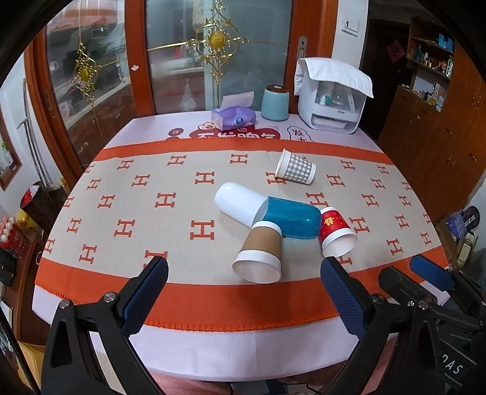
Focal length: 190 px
**will need to grip the grey checked cup seen at <296, 171>, how wide is it**
Roughly 6.3 centimeters

**For the blue plastic cup seen at <292, 217> and the white appliance, whose distance to the camera is larger?**
The white appliance

**Let me check the distance from the grey checked cup seen at <296, 171> to the white cup seen at <240, 202>.**
Roughly 16.5 centimeters

**Which is the closer of the two, the teal canister or the brown paper cup seen at <259, 252>?**
The brown paper cup

**What's the spatial distance between the white appliance seen at <333, 97> and the purple tissue pack seen at <234, 117>?**
Roughly 39.3 centimeters

